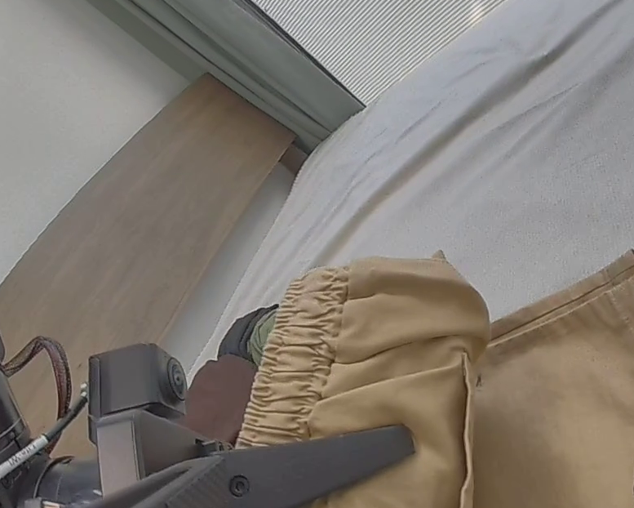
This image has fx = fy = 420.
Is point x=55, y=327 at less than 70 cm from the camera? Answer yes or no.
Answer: No.
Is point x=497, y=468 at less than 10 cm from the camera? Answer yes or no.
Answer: No.
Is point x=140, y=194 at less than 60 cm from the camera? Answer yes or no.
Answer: No.
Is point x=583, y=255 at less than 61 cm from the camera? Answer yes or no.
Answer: Yes.
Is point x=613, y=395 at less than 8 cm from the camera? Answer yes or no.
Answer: No.
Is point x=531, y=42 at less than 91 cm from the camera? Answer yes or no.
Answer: Yes.
